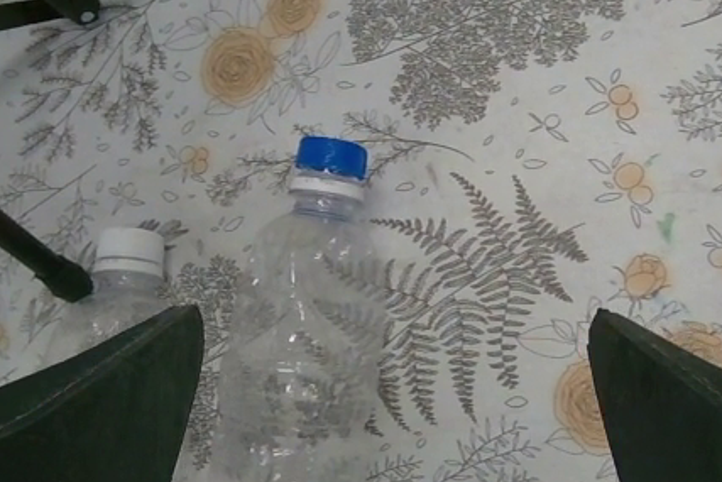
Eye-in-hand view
Moving straight along its axis, the tool tip reaches the level of the white cap near x=124, y=249 after 11 centimeters.
Along the camera's viewing axis, the blue cap near x=323, y=154 is 27 centimeters out.
The side offset from the fingertips to the blue cap near x=323, y=154 works out to 3 centimeters to the left.
Depth-wise, along the approach, the bottle near x=293, y=447 lies in front of the fingers by 4 centimeters.
To bring the tool in line with the white cap near x=124, y=249, nudge it left.
